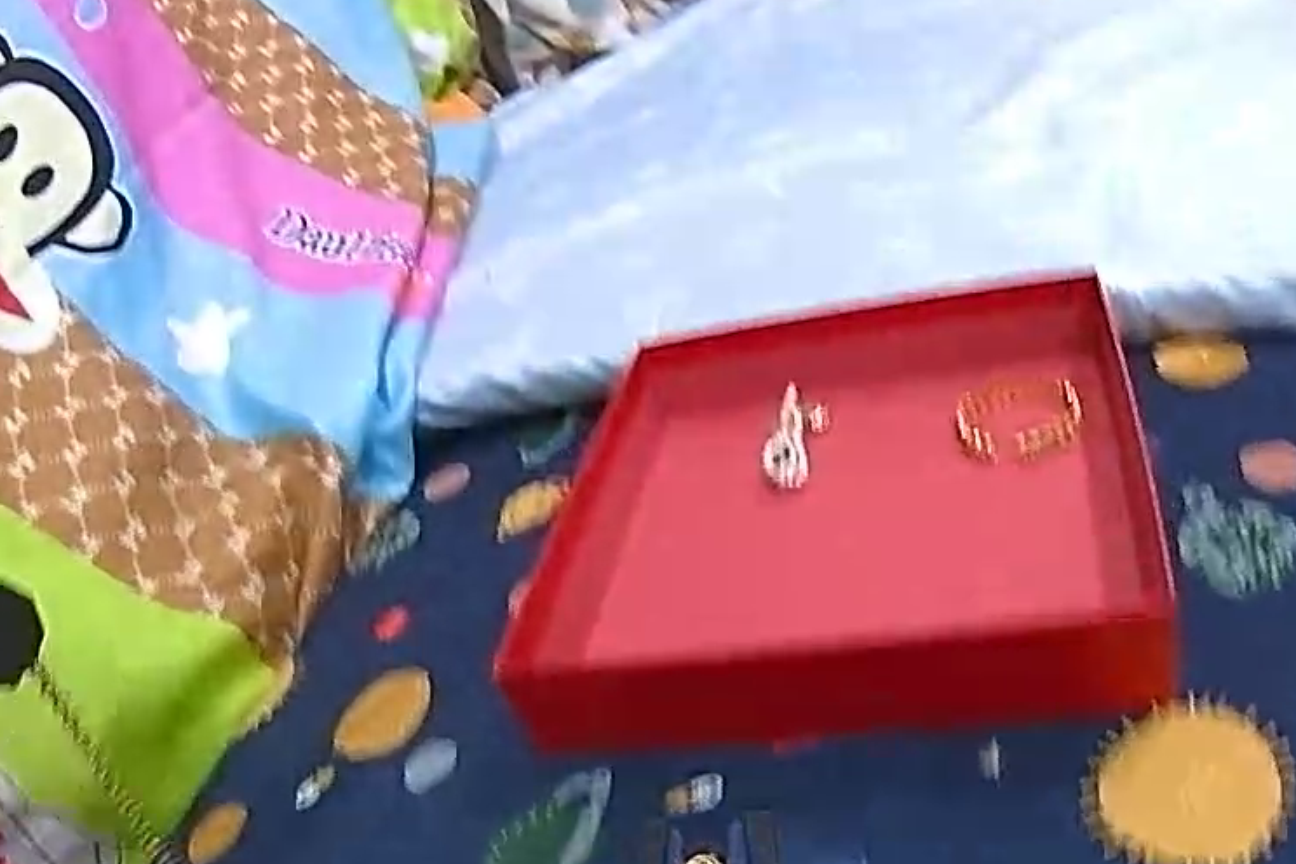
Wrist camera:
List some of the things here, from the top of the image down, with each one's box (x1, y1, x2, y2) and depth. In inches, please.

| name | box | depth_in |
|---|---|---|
| red tray | [495, 277, 1176, 751] | 19.0 |
| silver earring | [761, 383, 827, 491] | 20.1 |

